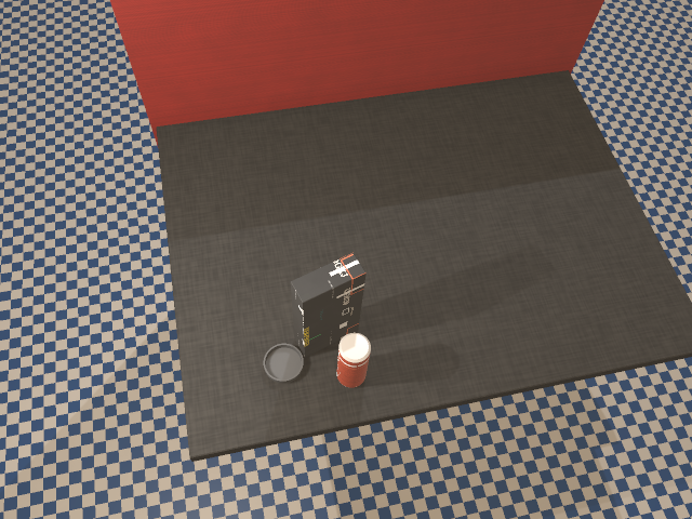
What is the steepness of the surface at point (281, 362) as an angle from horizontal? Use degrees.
Approx. 0°
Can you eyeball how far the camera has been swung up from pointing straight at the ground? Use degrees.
Approx. 30°
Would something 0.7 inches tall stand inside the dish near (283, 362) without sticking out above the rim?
No
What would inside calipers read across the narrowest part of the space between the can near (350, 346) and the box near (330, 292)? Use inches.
Approx. 1.6 inches
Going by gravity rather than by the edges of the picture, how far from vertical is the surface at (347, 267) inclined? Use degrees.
Approx. 90°
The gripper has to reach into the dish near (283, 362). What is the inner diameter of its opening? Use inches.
Approx. 2.6 inches
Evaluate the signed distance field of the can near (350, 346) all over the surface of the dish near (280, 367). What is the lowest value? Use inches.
Approx. 2.4 inches
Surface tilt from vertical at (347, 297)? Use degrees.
Approx. 0°
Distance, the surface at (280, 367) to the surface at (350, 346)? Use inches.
Approx. 7.0 inches
